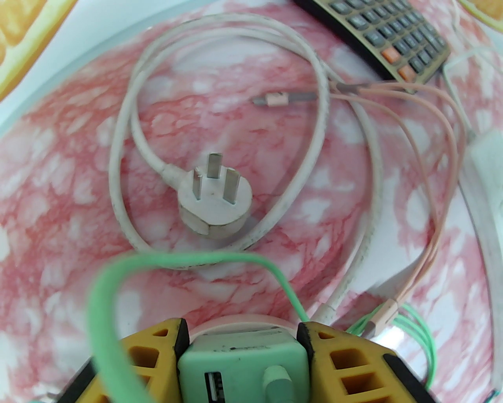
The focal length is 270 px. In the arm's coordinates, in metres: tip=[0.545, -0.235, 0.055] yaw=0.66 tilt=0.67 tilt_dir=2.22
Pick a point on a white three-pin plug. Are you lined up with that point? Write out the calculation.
White three-pin plug: at (213, 193)
Where the gripper would land, going straight down: (230, 325)
Gap right in the picture ≈ -0.007 m
Gap up in the picture ≈ 0.056 m
Picture right, in the arm's axes = (cos(yaw), sin(yaw)) = (cos(0.66), sin(0.66)) = (0.790, 0.613)
Picture up, in the arm's axes = (-sin(yaw), cos(yaw)) = (-0.613, 0.790)
Move = gap right × picture right + gap up × picture up = -0.007 × (0.790, 0.613) + 0.056 × (-0.613, 0.790) = (-0.040, 0.040) m
New position = tip + move = (0.545, -0.235) + (-0.040, 0.040) = (0.505, -0.195) m
Length of the move = √((-0.040)² + 0.040²) = 0.057 m
Lined up (within 0.02 m)? 0.057 ≥ 0.02, so no
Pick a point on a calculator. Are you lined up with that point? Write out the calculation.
Calculator: at (390, 34)
Where the gripper would land, going straight down: (230, 325)
Gap right in the picture ≈ 0.131 m
Gap up in the picture ≈ 0.193 m
Picture right, in the arm's axes = (cos(yaw), sin(yaw)) = (cos(0.66), sin(0.66)) = (0.790, 0.613)
Picture up, in the arm's axes = (-sin(yaw), cos(yaw)) = (-0.613, 0.790)
Move = gap right × picture right + gap up × picture up = 0.131 × (0.790, 0.613) + 0.193 × (-0.613, 0.790) = (-0.015, 0.233) m
New position = tip + move = (0.545, -0.235) + (-0.015, 0.233) = (0.530, -0.002) m
Length of the move = √((-0.015)² + 0.233²) = 0.233 m
Lined up (within 0.02 m)? 0.233 ≥ 0.02, so no
